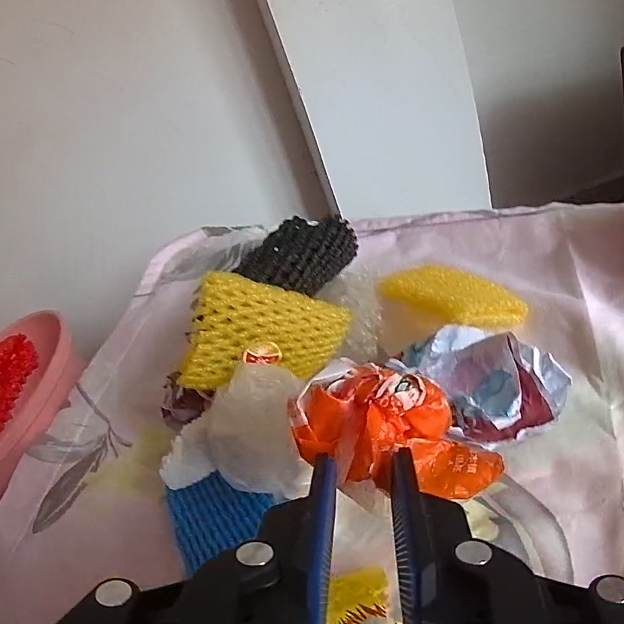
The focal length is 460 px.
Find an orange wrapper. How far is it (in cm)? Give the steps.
Location: (357, 415)
Edges: (384, 489), (412, 374)
Size in pixels = √((412 - 384)² + (489 - 374)²) = 118 px
Physical size ≈ 3.5 cm
Distance from the camera = focal length × physical size / size in pixels = 460 × 3.5 / 118 = 13.6 cm
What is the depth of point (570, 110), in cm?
98.3
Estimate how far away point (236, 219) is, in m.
0.772
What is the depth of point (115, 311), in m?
0.781
